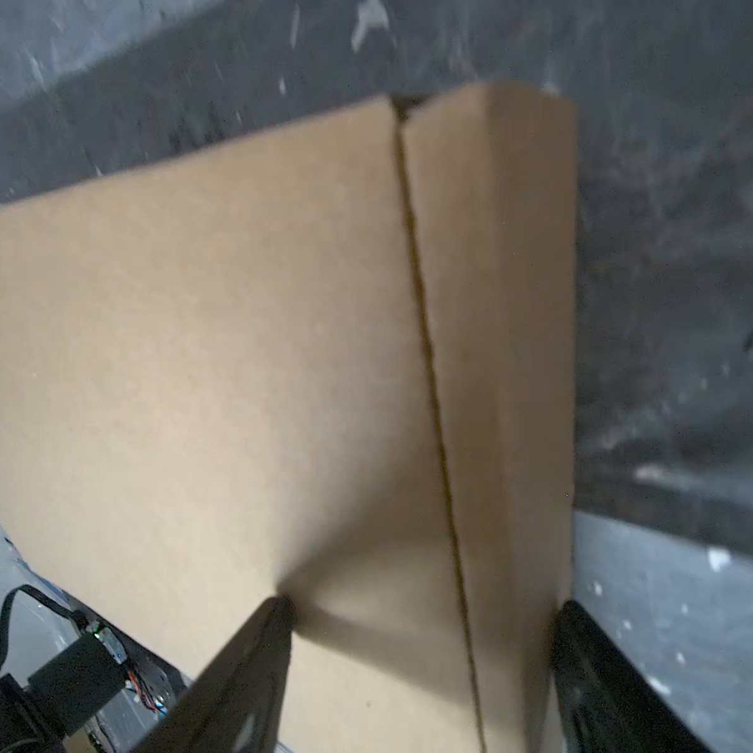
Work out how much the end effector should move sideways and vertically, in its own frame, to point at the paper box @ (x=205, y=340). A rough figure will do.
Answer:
Left 4 cm and up 6 cm.
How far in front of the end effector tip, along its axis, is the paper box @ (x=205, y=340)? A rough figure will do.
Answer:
1 cm.
